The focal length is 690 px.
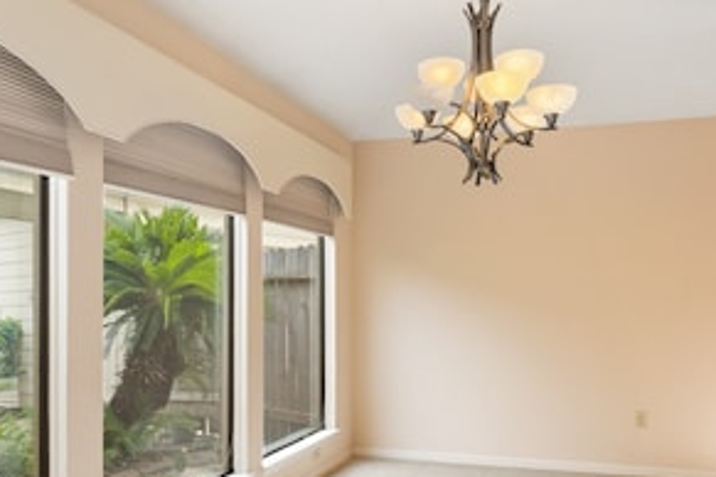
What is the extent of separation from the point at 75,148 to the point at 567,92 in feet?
6.12

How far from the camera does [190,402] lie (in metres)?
3.65

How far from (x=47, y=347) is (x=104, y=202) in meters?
0.64

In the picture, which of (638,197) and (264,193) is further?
(638,197)

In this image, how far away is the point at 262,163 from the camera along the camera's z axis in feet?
13.0

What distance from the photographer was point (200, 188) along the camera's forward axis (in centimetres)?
353

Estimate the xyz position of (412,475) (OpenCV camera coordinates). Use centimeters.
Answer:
(39, 171, 483)

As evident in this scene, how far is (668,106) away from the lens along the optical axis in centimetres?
469

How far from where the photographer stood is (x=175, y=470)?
345cm

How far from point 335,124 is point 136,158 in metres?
2.35

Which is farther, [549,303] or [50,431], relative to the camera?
[549,303]

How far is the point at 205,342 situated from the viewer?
3.84 meters

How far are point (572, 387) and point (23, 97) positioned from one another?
4.05 metres

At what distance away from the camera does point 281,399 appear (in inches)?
182

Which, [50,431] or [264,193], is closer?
[50,431]

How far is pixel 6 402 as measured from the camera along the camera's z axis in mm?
2509

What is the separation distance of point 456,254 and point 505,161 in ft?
2.59

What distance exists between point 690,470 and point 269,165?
354cm

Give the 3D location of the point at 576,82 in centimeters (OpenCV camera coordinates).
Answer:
(132, -93, 425)

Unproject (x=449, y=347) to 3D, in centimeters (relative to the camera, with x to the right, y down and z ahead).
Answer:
(70, 86, 528)

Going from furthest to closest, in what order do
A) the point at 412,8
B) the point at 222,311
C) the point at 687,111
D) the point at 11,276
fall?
the point at 687,111
the point at 222,311
the point at 412,8
the point at 11,276

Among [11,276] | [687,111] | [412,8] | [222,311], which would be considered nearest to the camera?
[11,276]

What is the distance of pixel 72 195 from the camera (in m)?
2.65
